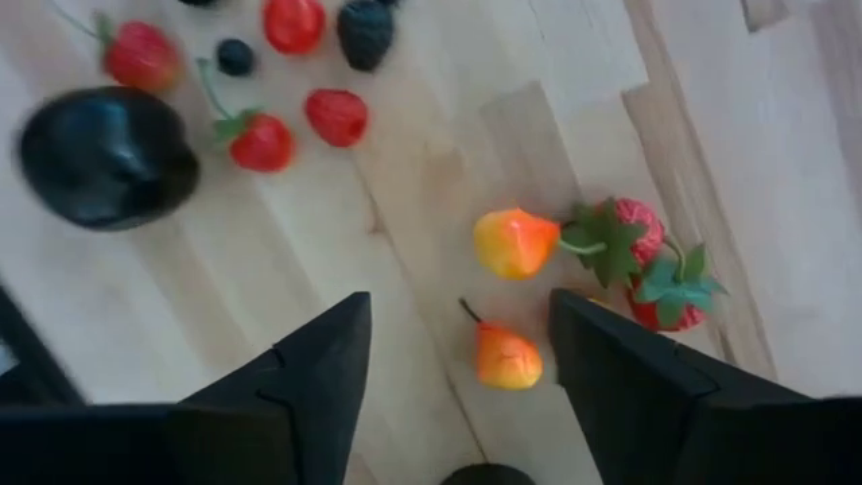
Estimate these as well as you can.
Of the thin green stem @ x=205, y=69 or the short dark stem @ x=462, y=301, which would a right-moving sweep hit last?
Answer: the short dark stem
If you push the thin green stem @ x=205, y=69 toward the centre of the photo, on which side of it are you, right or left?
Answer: left
